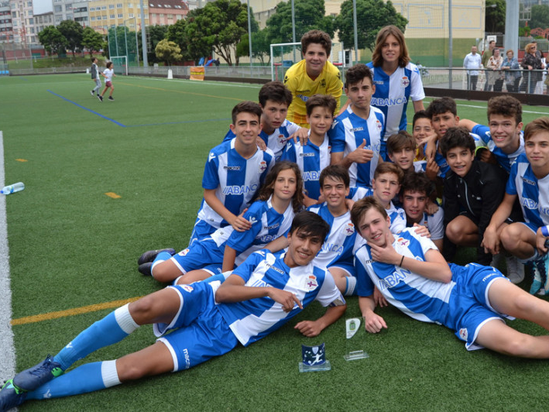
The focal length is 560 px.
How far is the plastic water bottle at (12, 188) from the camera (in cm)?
770.3
